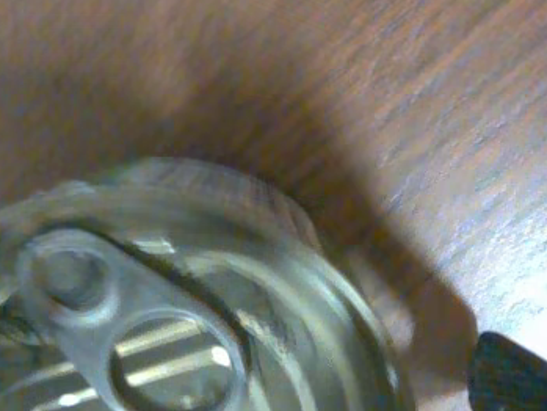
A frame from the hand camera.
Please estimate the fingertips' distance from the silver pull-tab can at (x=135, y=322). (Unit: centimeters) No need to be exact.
3

